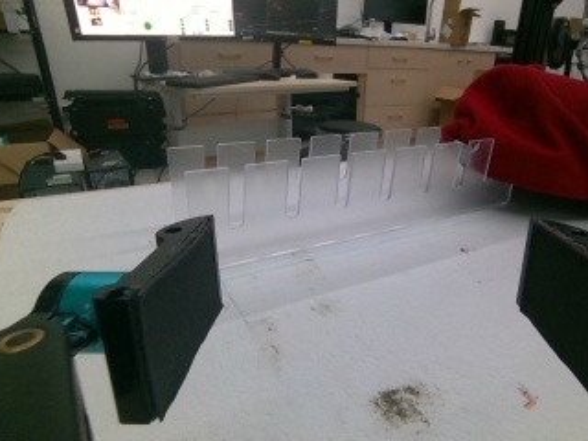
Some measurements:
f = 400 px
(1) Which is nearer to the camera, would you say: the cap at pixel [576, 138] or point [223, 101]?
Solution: The cap at pixel [576, 138].
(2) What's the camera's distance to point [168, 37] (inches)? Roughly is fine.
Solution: 63 in.
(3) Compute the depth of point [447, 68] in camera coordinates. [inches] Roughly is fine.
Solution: 118 in.
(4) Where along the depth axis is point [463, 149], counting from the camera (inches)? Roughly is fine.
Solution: 12 in.
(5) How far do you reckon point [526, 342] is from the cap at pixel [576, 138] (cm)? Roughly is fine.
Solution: 22 cm.
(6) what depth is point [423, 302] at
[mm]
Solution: 224 mm.
